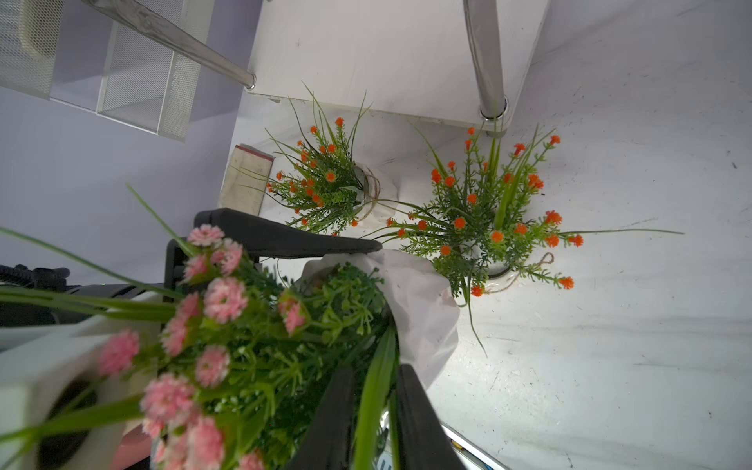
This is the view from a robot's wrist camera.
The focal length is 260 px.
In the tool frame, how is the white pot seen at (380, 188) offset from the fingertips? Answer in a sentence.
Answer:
It's 0.9 cm to the right, 2.9 cm down and 29.2 cm forward in the gripper's frame.
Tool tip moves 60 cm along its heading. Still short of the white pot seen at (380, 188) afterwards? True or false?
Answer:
False.
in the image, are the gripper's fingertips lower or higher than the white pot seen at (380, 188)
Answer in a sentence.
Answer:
In the image, the gripper's fingertips appear lower than the white pot seen at (380, 188).
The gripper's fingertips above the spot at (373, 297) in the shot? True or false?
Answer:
False.
